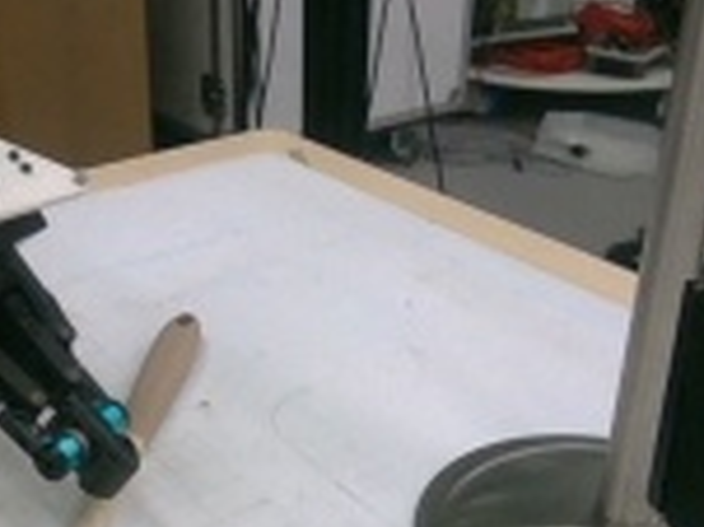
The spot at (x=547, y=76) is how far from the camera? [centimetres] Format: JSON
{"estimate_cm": 306.7}
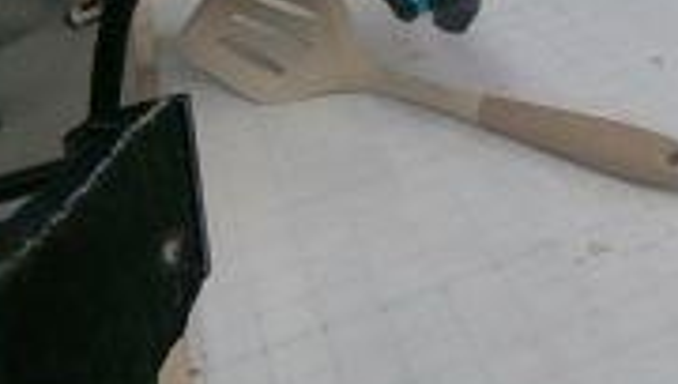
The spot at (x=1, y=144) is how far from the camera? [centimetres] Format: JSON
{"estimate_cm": 195.6}
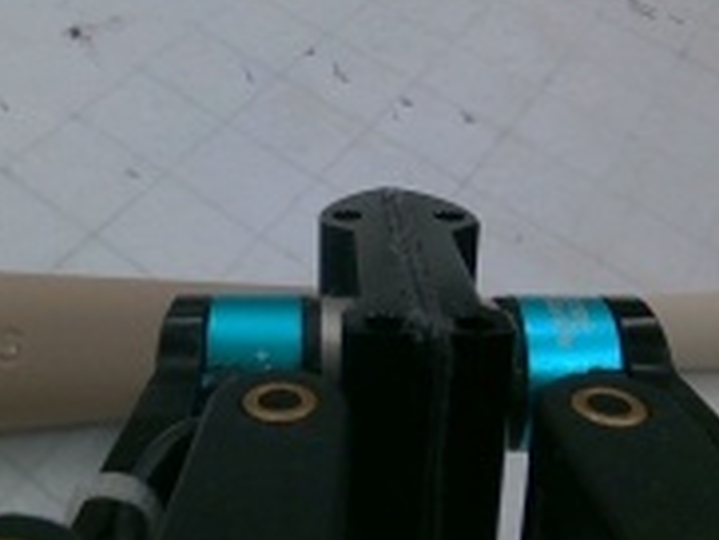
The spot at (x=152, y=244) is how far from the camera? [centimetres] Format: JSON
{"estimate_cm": 15.4}
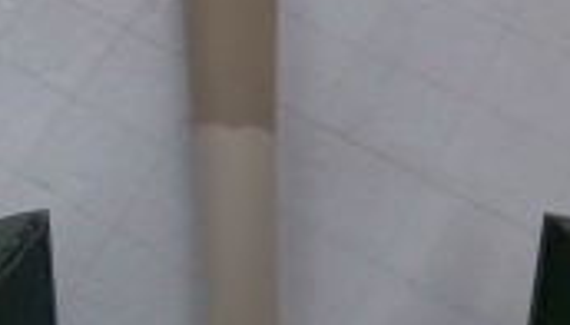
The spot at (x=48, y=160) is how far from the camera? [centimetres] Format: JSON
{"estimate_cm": 14.2}
